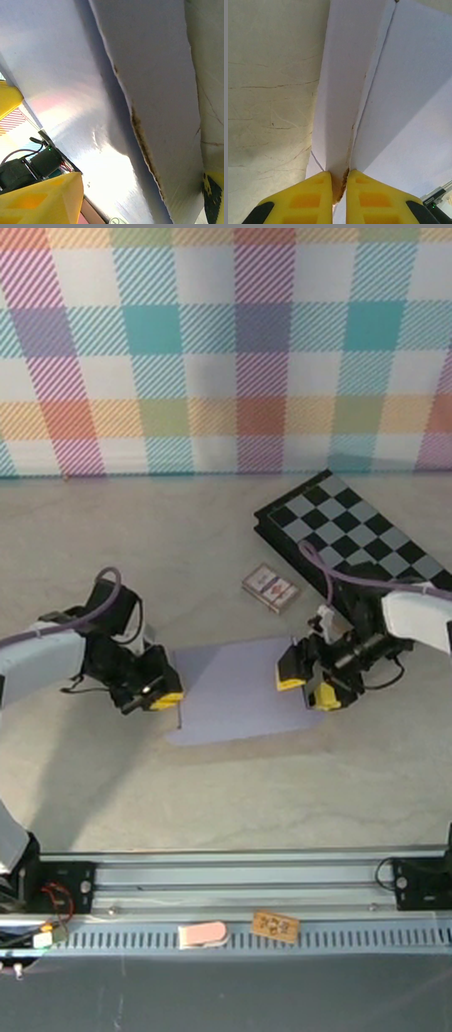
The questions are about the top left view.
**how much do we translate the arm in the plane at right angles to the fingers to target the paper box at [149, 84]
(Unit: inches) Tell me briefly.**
It needs 0 inches right and 2 inches up.

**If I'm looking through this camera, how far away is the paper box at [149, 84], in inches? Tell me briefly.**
It's 2 inches away.

